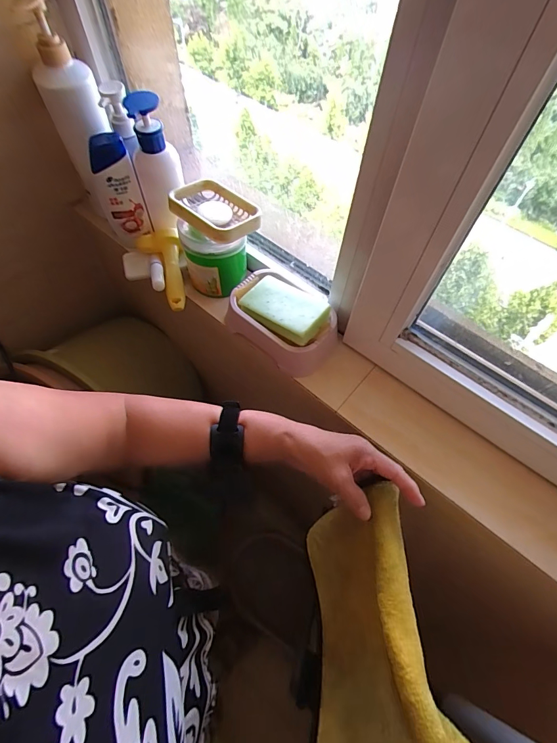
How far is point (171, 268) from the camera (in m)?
0.533
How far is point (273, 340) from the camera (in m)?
0.484
